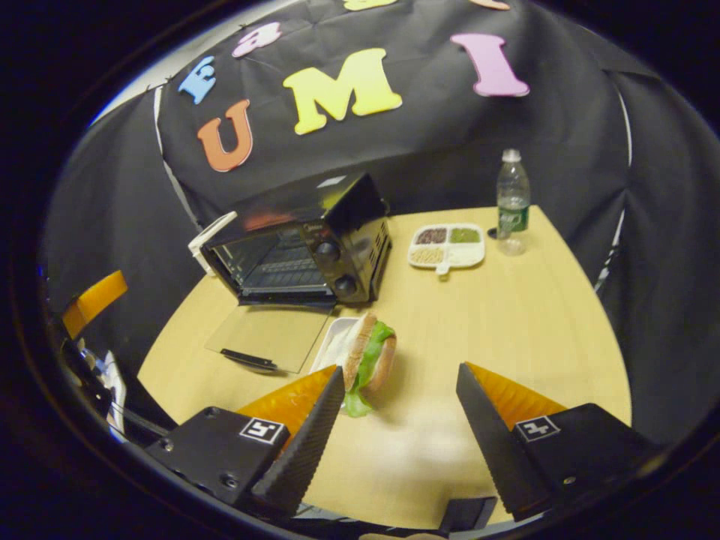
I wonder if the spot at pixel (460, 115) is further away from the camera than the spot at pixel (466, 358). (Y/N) Y
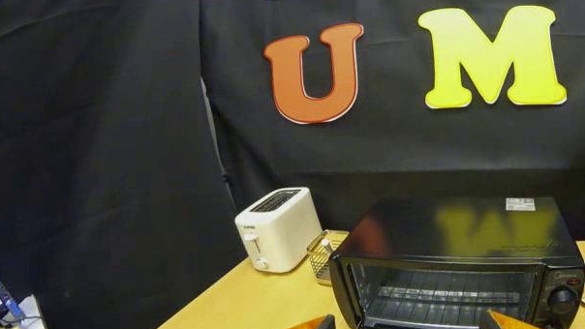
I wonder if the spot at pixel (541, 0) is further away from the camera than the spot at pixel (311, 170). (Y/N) N
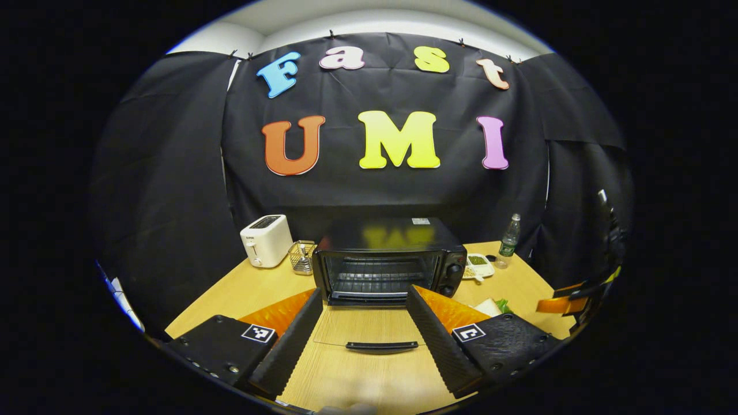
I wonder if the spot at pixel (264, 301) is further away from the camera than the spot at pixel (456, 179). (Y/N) N
